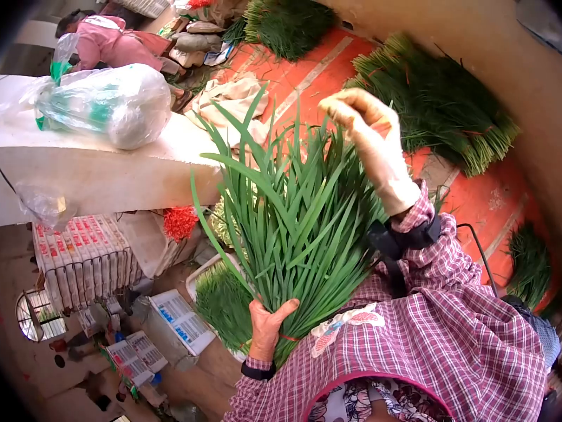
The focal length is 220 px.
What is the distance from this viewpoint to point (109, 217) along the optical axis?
157.9 centimetres

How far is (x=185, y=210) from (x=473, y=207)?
1696mm

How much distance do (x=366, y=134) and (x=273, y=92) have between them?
4.549ft

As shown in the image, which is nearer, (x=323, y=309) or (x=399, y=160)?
(x=399, y=160)

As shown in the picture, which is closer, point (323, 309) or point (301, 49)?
point (323, 309)

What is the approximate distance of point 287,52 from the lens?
47.15 inches

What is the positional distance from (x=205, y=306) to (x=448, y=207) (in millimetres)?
1552

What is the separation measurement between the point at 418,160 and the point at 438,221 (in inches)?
40.86

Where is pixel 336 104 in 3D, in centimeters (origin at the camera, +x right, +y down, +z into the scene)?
(5.6, -11.0, 19.8)

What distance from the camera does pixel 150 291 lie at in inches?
82.82

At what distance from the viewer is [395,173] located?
0.201m

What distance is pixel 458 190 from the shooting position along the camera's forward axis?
96.3 cm

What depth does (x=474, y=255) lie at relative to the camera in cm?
95.4

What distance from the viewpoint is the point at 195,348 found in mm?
1392

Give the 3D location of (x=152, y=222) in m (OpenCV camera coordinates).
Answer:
(-1.122, 0.097, 1.639)

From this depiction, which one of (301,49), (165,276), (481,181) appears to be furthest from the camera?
(165,276)

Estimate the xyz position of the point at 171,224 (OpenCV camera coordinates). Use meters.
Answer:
(-0.514, 0.062, 0.920)

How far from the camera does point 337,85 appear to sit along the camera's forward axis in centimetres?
125.0

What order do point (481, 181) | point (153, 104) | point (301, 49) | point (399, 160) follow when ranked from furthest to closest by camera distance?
1. point (301, 49)
2. point (481, 181)
3. point (153, 104)
4. point (399, 160)

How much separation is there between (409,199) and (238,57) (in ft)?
5.862

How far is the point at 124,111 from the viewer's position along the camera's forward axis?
41.9 cm

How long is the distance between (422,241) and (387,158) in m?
0.120
